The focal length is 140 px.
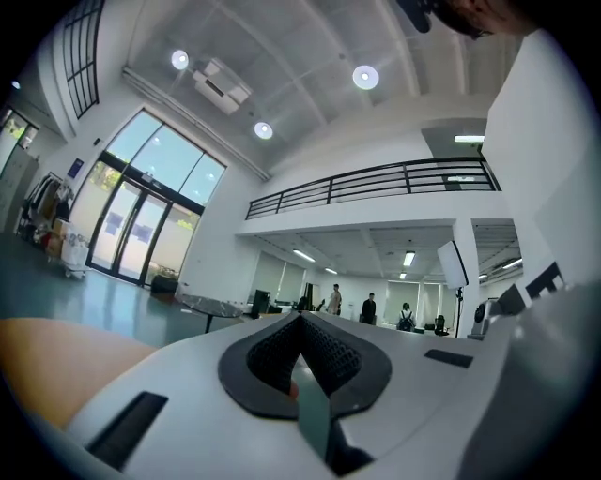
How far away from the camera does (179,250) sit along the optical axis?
10.684 feet

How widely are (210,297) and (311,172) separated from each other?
4.573 meters

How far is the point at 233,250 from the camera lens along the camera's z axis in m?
4.327

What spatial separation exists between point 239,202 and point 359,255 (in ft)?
13.739

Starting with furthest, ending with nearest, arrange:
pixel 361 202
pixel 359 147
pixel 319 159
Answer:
pixel 319 159 > pixel 359 147 > pixel 361 202

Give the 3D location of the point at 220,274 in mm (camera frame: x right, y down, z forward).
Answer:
(-2358, 847, 3968)

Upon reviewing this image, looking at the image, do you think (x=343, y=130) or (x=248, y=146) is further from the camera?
(x=248, y=146)

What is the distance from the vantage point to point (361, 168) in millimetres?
2660

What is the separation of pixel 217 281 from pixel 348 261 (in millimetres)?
4395

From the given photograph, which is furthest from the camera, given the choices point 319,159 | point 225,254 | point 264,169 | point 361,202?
point 264,169

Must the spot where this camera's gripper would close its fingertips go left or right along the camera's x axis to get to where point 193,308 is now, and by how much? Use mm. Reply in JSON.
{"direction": "left", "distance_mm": 1081}

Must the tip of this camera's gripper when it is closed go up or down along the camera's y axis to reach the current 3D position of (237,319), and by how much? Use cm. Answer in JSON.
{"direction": "down", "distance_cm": 187.7}

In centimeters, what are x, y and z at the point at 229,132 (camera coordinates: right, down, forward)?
(-221.5, -369.9, 362.3)

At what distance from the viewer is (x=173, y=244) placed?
3.121 meters

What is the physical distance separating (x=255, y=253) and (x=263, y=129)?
155.10 inches

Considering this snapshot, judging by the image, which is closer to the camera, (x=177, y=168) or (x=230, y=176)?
(x=177, y=168)

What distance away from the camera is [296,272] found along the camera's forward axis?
692.7cm

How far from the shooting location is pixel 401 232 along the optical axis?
2.414 metres

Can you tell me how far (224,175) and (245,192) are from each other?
895mm

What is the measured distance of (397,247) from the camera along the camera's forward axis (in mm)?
3009

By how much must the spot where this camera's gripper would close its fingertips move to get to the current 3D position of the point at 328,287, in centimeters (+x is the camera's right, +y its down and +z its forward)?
(145.2, 194.2, 656.5)

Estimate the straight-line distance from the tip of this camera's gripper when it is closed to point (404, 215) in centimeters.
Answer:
219.7

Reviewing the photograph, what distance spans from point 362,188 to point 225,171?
13.497ft

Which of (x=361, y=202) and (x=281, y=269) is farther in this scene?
(x=281, y=269)

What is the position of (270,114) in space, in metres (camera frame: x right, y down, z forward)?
(-0.845, -4.114, 3.458)

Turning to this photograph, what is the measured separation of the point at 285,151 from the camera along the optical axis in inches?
176.54

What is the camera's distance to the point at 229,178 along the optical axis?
162.61 inches
